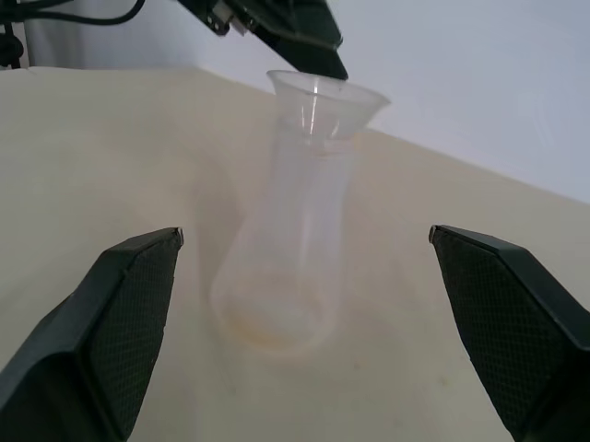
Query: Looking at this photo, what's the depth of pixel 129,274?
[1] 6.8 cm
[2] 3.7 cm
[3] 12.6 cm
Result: [1]
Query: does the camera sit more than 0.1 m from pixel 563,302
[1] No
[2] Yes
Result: [1]
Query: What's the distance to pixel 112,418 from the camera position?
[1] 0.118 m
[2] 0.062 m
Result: [2]
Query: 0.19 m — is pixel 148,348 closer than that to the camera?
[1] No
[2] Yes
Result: [2]
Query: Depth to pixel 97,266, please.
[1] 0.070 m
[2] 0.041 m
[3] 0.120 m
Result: [1]
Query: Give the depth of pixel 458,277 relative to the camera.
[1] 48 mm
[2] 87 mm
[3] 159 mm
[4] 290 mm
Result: [2]
